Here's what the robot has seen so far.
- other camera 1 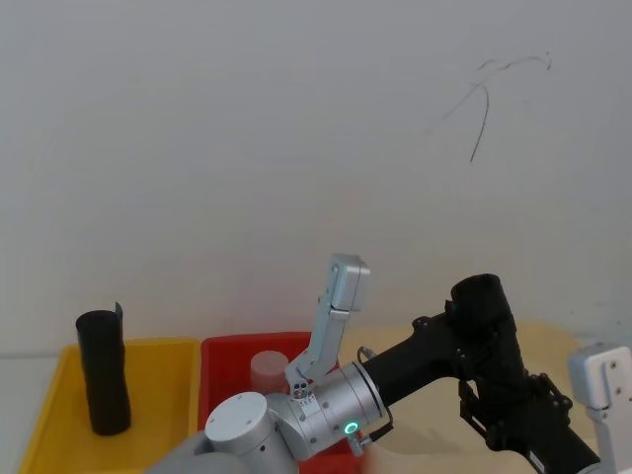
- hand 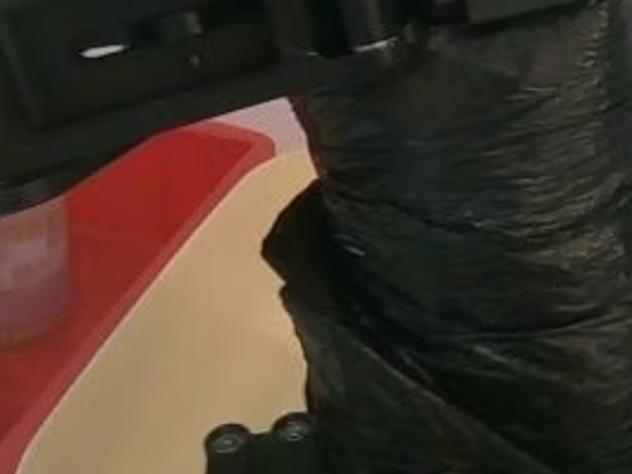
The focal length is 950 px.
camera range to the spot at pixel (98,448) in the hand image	31.2 cm
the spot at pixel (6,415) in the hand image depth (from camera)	38.9 cm
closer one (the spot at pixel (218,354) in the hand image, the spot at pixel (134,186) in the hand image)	the spot at pixel (218,354) in the hand image
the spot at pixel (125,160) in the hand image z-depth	46.4 cm
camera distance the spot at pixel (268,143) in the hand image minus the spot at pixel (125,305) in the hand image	10.6 cm
